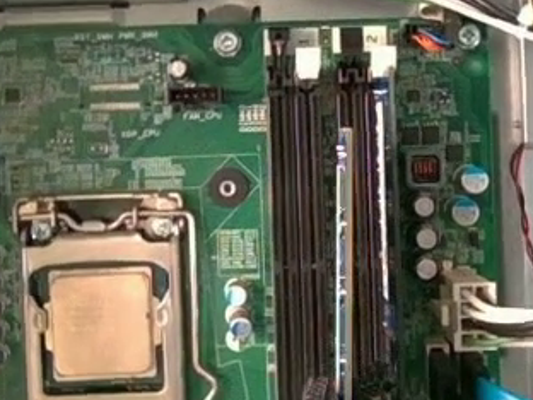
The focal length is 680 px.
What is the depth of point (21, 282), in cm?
20.3
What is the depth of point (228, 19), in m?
0.217
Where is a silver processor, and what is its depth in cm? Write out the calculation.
Pixel: (101, 323)
Edges: (101, 269), (101, 380)
Apparent size = 380 - 269 = 111 px
True size ≈ 3.3 cm
Distance from the camera = focal length × true size / apparent size = 680 × 3.3 / 111 = 20.2 cm
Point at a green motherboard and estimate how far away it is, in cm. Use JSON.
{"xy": [16, 134], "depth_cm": 20.6}
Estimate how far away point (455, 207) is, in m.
0.200
